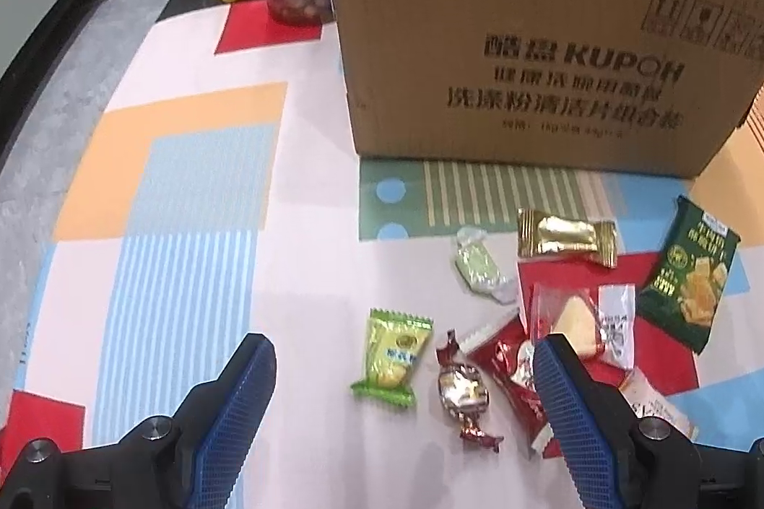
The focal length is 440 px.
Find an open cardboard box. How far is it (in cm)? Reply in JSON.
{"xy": [554, 37], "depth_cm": 17.8}
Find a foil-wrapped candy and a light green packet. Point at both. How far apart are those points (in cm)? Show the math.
Foil-wrapped candy: pixel (467, 398), depth ≈ 18.5 cm
Light green packet: pixel (391, 356), depth ≈ 19.9 cm
Offset across the image ≈ 3.7 cm
Depth offset = 19.9 - 18.5 = 1.4 cm
Straight-line distance = sqrt(offset across the image^2 + depth offset^2) = sqrt(3.7^2 + 1.4^2) = 4.0 cm
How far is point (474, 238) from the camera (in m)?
0.237
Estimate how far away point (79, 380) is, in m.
0.203
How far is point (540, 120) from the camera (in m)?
0.224
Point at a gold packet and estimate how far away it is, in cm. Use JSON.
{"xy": [565, 236], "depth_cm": 23.1}
